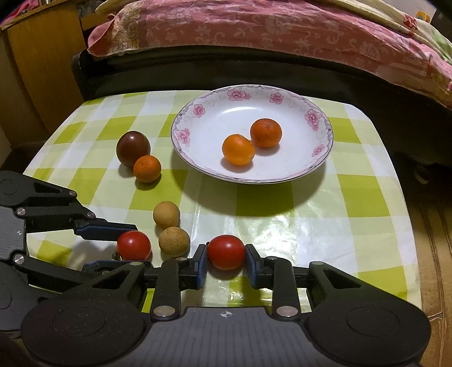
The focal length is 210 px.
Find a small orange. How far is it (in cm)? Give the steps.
Location: (237, 149)
Edges: (224, 140), (251, 160)
Apparent size = sqrt((251 - 224)^2 + (160 - 140)^2) = 34 px
Actual size ≈ 3.4 cm
Depth = focal length * actual size / apparent size = 210 * 3.4 / 34 = 21.0 cm
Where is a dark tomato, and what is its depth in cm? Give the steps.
Location: (226, 249)
Edges: (226, 234), (226, 270)
Apparent size = 270 - 234 = 36 px
Actual size ≈ 2.5 cm
Depth = focal length * actual size / apparent size = 210 * 2.5 / 36 = 14.6 cm
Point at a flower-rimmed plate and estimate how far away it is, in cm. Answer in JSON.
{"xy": [222, 112], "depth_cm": 26.9}
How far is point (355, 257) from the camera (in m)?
0.16
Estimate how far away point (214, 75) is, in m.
0.31
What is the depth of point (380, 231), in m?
0.17
